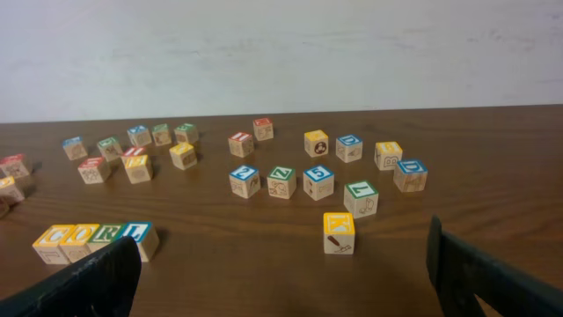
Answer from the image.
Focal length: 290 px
1. Do I correct left or right to get aligned with the yellow block located at (339, 220)? Tell me briefly.
To grasp the yellow block located at (339, 220), the jaws have to slide right.
2. In this picture, how far from the camera is the yellow block located at (339, 220) in centimeters? Tell me briefly.
The yellow block located at (339, 220) sits 29.0cm from the camera.
